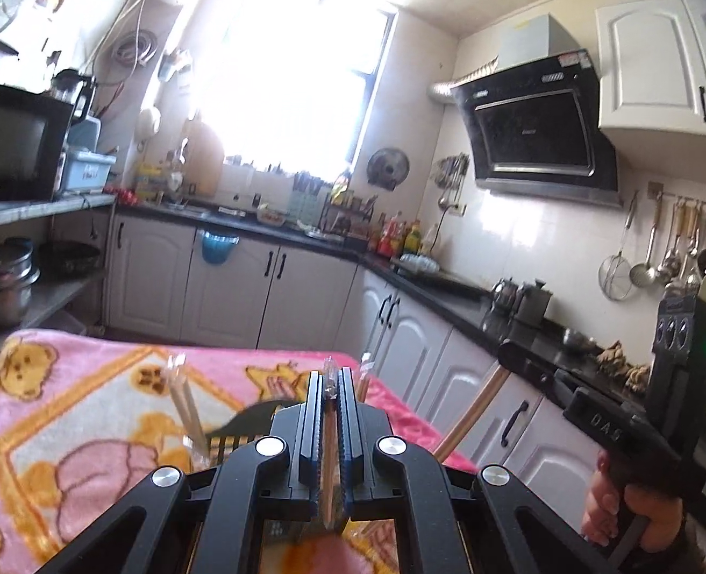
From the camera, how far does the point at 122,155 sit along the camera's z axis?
1.373 metres

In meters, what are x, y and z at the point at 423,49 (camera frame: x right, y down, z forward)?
(0.587, -1.845, 2.053)

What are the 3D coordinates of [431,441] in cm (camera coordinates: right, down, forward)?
(15.4, 29.0, 57.1)

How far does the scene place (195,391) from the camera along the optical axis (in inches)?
19.61

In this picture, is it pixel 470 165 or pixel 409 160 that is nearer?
pixel 470 165

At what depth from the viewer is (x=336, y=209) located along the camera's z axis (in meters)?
2.078

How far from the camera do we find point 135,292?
138.0 cm

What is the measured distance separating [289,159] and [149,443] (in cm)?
202.7

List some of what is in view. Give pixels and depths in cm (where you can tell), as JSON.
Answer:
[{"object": "pink bear blanket", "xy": [56, 419], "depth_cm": 29.2}, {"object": "black counter", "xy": [433, 279], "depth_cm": 134.0}, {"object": "dark mesh utensil basket", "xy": [244, 425]}]

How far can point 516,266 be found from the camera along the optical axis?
144.5 cm

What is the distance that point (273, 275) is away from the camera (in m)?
1.588

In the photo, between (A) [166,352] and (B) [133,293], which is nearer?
(A) [166,352]

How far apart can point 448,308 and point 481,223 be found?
95.2 centimetres

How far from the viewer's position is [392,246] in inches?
76.55

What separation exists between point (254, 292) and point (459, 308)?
38.92 inches

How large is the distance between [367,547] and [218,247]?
133.6 centimetres

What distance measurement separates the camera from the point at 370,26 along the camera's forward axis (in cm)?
200.0

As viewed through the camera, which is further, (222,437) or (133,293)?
(133,293)
